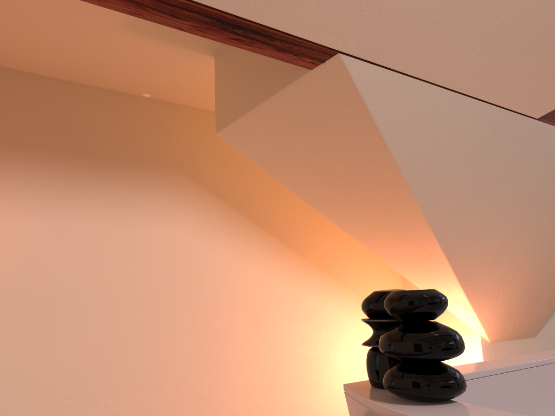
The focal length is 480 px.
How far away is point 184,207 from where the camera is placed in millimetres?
2506

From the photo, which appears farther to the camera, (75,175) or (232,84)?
(75,175)

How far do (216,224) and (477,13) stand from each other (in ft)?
5.24

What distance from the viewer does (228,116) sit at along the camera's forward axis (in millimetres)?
1961

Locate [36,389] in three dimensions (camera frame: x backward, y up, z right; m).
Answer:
(-2.01, -0.68, -1.01)

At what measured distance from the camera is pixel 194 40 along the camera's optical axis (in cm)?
200

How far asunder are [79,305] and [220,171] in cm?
102

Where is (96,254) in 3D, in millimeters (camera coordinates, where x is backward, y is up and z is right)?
(-2218, -128, -835)

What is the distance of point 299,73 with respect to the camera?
157cm

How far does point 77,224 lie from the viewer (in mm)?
2192

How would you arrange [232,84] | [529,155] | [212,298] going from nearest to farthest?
1. [232,84]
2. [529,155]
3. [212,298]

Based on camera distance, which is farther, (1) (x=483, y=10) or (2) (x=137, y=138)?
(2) (x=137, y=138)

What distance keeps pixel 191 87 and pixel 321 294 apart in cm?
141

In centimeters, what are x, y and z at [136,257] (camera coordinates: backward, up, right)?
(-232, -15, -68)

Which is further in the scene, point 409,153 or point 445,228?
point 445,228

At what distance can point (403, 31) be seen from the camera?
1432 mm

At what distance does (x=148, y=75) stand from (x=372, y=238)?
1.32 meters

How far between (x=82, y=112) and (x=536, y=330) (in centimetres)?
299

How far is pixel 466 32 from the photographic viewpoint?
1.51m

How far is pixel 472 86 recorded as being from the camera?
5.64ft

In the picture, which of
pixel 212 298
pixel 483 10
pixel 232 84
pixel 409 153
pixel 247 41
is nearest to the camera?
pixel 247 41

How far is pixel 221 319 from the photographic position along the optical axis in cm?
252

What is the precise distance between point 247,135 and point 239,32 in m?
0.68
